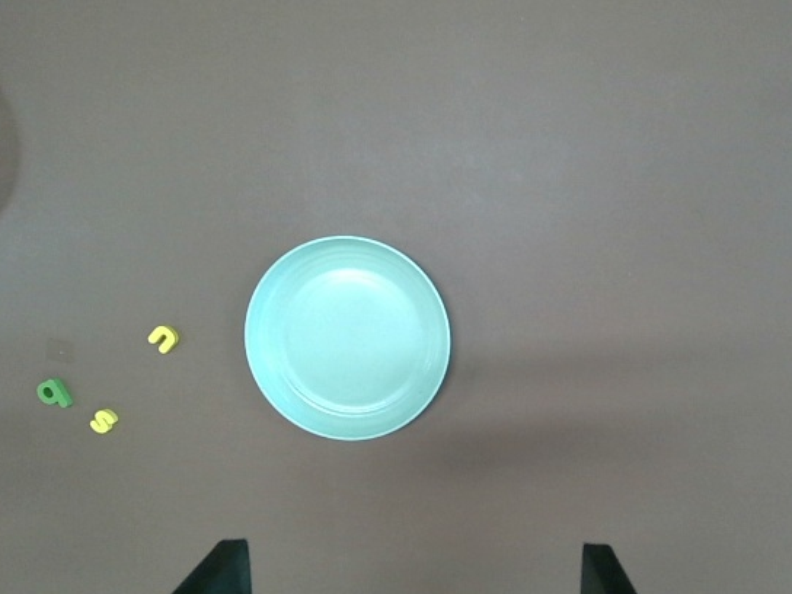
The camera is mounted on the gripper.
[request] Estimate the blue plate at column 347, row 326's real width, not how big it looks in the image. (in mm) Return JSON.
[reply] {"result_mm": 198}
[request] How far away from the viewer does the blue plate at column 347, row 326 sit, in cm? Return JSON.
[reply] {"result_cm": 55.9}
